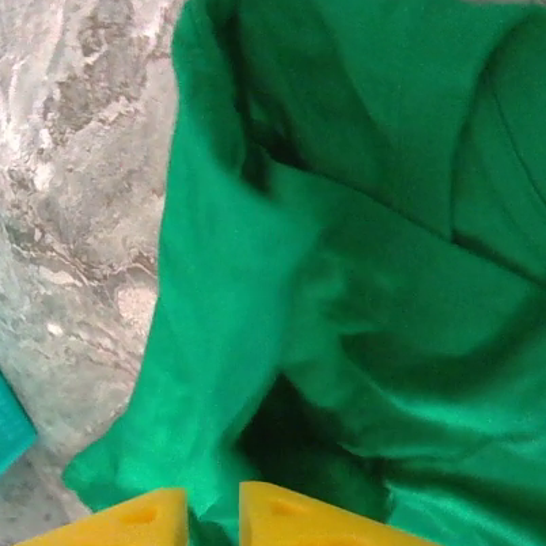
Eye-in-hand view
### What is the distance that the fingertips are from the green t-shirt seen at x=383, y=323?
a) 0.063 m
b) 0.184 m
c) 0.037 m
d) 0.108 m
d

